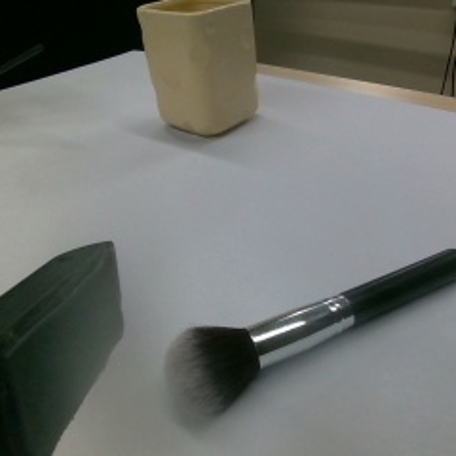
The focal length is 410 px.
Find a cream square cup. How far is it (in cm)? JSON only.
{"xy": [198, 31], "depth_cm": 33.0}
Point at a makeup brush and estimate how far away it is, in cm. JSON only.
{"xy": [217, 356], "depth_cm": 16.8}
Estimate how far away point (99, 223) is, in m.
0.286
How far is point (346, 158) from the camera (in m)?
0.346
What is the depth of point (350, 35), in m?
1.500
